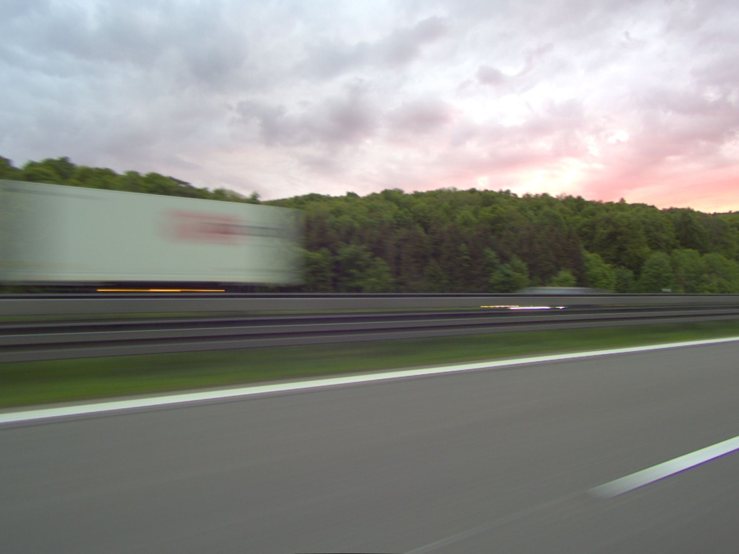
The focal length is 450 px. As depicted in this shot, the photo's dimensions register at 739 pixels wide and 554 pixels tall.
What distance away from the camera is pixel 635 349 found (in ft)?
35.3

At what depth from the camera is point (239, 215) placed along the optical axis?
599 inches

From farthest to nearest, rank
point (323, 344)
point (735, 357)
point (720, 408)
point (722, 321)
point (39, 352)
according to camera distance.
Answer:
point (722, 321)
point (735, 357)
point (323, 344)
point (720, 408)
point (39, 352)

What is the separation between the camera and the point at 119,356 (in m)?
5.76

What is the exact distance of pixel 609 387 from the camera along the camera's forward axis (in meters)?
6.74

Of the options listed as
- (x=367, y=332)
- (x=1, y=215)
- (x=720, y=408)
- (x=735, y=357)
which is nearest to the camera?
(x=720, y=408)

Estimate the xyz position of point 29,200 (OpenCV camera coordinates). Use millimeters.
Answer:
(-9238, -2001, 11972)

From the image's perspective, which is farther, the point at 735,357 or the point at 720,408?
the point at 735,357

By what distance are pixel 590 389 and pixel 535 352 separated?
308cm

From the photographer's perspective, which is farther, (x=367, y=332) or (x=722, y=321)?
(x=722, y=321)

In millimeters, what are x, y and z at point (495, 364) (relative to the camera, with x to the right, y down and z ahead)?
(2257, 1521, 8259)

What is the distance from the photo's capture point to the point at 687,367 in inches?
337

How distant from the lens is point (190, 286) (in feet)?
49.9

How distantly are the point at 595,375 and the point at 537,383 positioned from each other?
51.9 inches

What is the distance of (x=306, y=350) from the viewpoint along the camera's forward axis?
8.58 m

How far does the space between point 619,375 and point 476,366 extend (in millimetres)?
2291

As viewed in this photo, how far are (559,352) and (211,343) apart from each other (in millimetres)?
7227

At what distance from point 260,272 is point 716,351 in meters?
12.8

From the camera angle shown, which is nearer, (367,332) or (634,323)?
(367,332)

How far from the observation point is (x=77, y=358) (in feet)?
18.0

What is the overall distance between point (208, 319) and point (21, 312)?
3.47m

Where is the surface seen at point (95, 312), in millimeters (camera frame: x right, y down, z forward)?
(-3578, 451, 5781)

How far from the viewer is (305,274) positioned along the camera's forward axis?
54.5 feet
